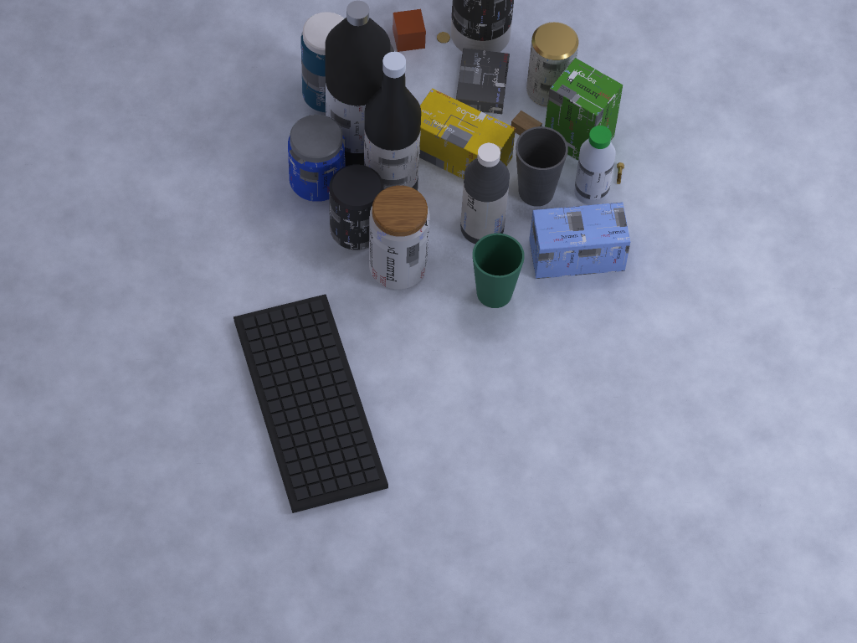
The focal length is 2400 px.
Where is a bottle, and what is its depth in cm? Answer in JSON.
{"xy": [353, 74], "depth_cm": 319.7}
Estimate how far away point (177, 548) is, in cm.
309.3
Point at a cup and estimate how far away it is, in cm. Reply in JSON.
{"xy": [496, 268], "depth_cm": 328.8}
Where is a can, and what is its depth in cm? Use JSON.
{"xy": [549, 58], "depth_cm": 335.3}
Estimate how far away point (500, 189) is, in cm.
322.6
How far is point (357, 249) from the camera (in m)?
3.320
